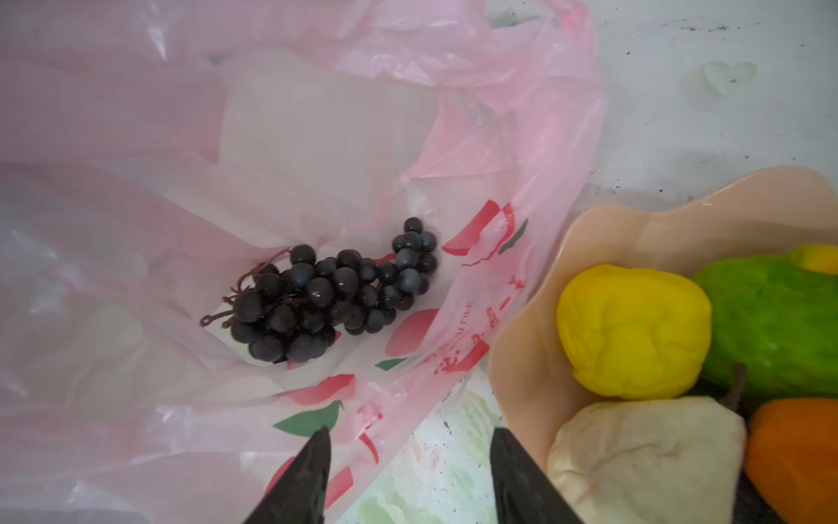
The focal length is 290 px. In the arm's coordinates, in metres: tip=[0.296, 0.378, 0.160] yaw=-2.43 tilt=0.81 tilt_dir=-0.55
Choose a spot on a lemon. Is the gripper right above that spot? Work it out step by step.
Lemon: pixel (633, 317)
Where the gripper would land: (464, 402)
Error right in the picture ≈ 0.092 m
Error up in the picture ≈ 0.044 m
Picture right, in the arm's axes = (cos(yaw), sin(yaw)) = (cos(-2.43), sin(-2.43)) = (-0.757, -0.653)
Picture up, in the arm's axes = (-sin(yaw), cos(yaw)) = (0.653, -0.757)
Move = error right × picture right + error up × picture up = 0.092 × (-0.757, -0.653) + 0.044 × (0.653, -0.757) = (-0.041, -0.093) m
Target = tip + move = (0.296, 0.378) + (-0.041, -0.093) = (0.255, 0.285) m
Distance to move = √((-0.041)² + (-0.093)²) = 0.102 m
Lined up (within 0.02 m)? 0.102 ≥ 0.02, so no
